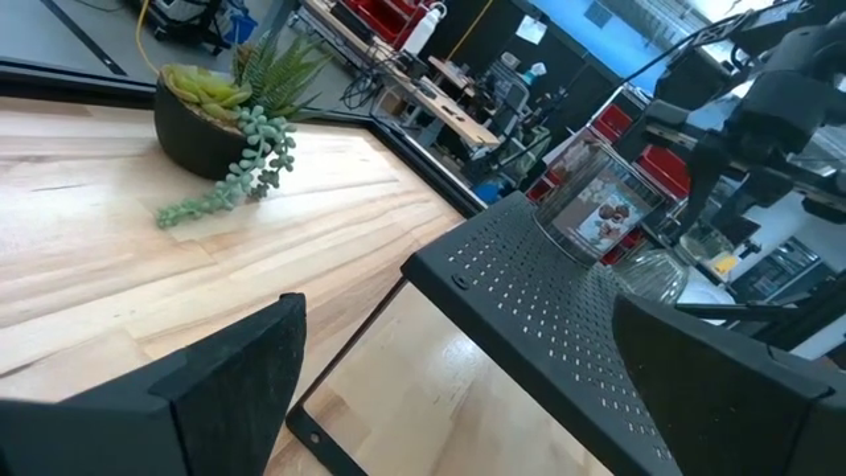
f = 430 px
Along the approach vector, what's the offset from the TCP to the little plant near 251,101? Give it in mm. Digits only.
275

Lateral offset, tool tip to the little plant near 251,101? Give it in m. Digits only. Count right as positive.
-0.156

